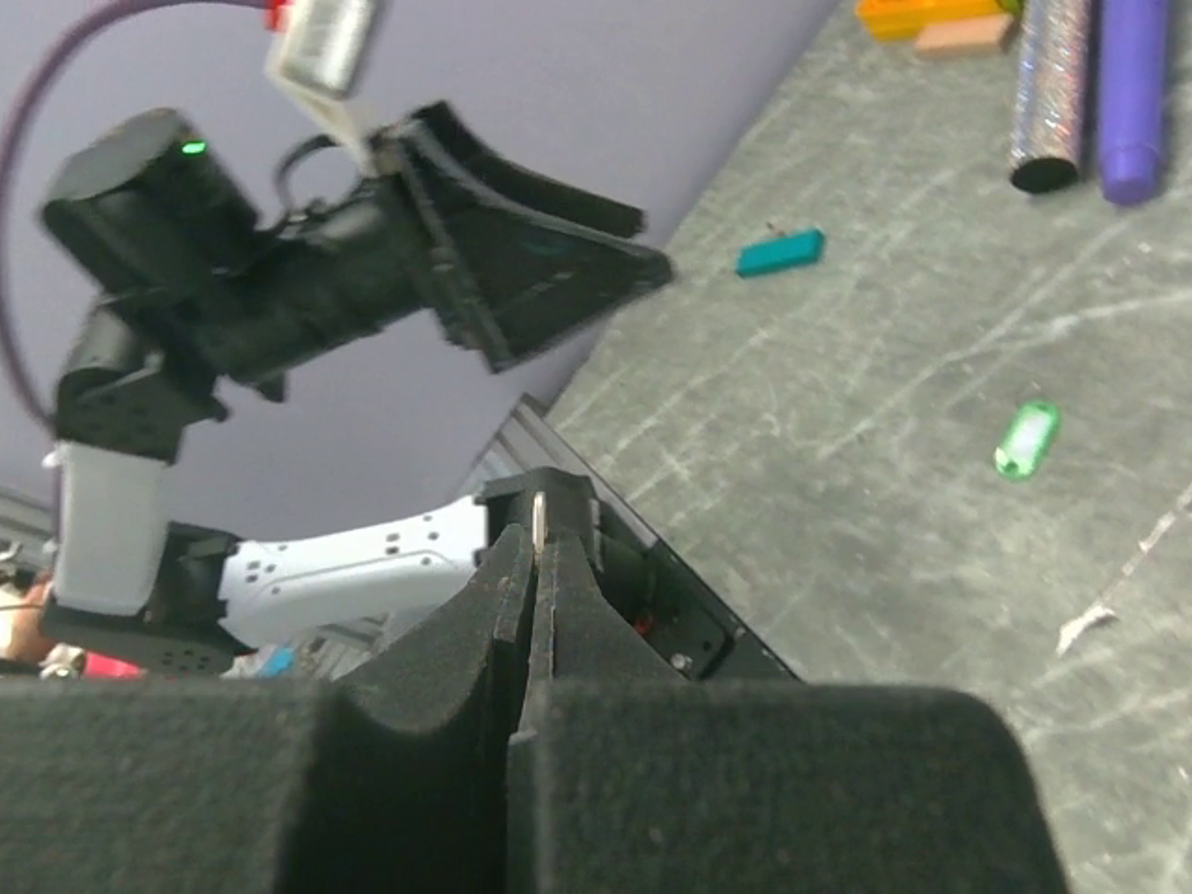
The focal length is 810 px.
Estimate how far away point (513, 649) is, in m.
0.088
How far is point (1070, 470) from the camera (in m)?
0.440
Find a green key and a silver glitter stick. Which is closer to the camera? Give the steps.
Green key: at (1036, 419), depth ≈ 46.2 cm
Silver glitter stick: at (1053, 54), depth ≈ 52.0 cm
Depths: 46.2 < 52.0
Answer: green key
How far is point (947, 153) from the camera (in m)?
0.596
